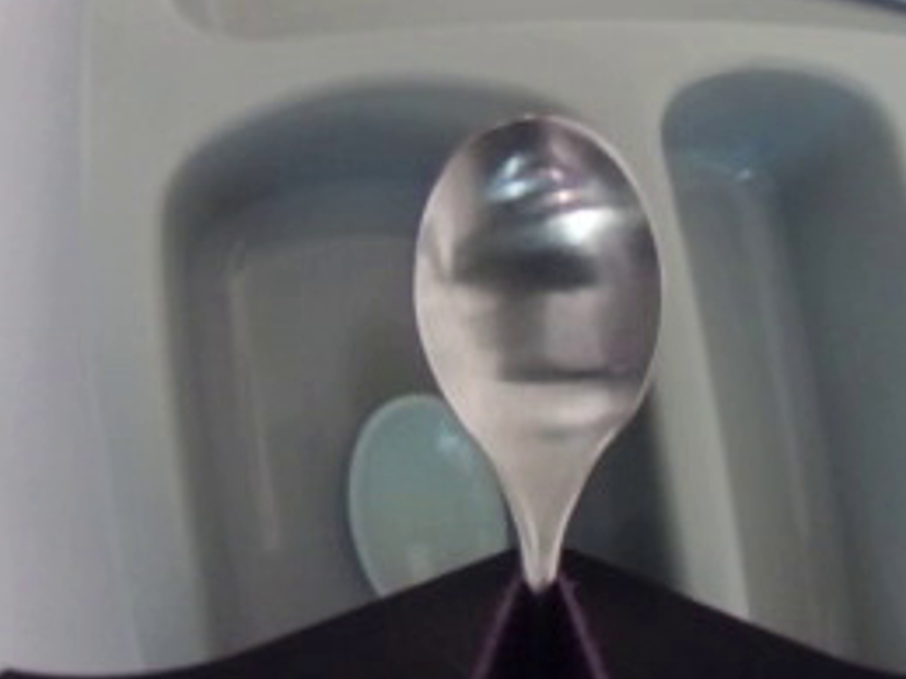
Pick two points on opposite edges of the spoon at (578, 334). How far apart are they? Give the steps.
Physical size: about 2.6 cm
Edges: (442, 387), (660, 303)
Size in the image = sqrt((660 - 442)^2 + (387 - 303)^2) = 234 px
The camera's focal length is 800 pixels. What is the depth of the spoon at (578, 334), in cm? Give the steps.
Depth = focal length * physical size / size in the image = 800 * 2.6 / 234 = 8.9 cm
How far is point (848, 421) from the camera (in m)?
0.126
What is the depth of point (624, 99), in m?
0.103
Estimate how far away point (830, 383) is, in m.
0.128
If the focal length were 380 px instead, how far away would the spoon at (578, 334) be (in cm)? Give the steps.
Depth = focal length * physical size / size in the image = 380 * 2.6 / 234 = 4.2 cm
